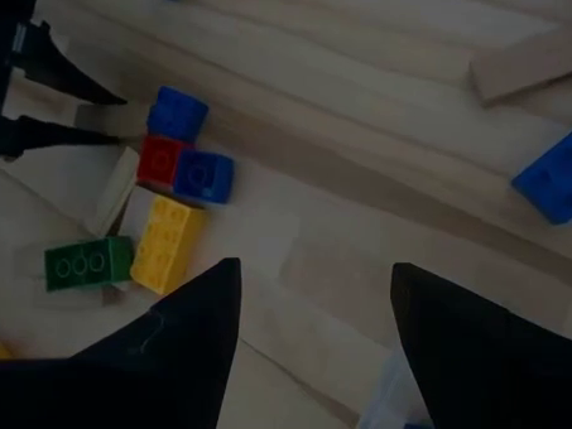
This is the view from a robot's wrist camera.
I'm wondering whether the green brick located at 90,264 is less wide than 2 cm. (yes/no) no
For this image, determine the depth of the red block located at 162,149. 28.8 cm
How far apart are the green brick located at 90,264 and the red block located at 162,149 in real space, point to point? 9.5 cm
